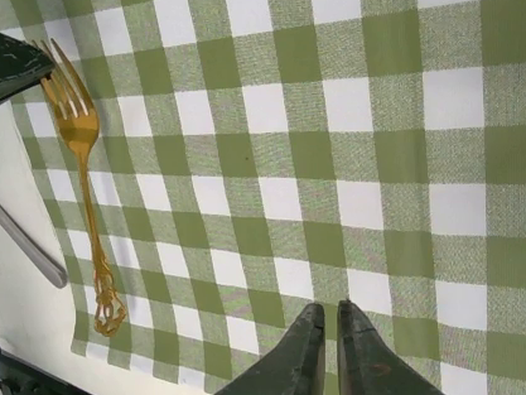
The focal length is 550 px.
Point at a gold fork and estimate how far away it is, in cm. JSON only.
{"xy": [71, 104], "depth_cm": 35.1}
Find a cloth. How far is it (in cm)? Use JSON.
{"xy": [512, 139], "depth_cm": 21.8}
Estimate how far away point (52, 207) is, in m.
0.42
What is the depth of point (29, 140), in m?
0.40
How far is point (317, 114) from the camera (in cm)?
26.0
